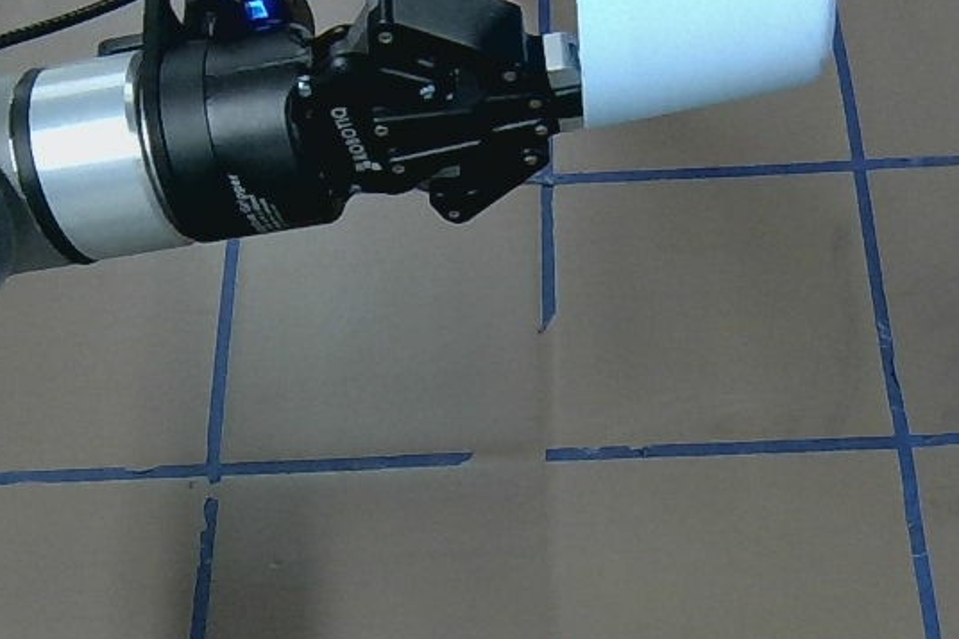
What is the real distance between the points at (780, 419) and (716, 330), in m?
0.08
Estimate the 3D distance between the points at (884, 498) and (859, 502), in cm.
1.7
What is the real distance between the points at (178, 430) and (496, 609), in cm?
27.1
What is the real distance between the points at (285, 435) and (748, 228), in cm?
38.2
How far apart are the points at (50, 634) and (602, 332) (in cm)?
44.1
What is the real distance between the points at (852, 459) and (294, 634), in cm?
40.1
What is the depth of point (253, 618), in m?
0.84
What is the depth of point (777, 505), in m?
0.86
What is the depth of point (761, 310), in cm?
92.2
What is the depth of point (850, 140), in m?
0.98
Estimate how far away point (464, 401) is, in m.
0.91
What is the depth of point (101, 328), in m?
0.95
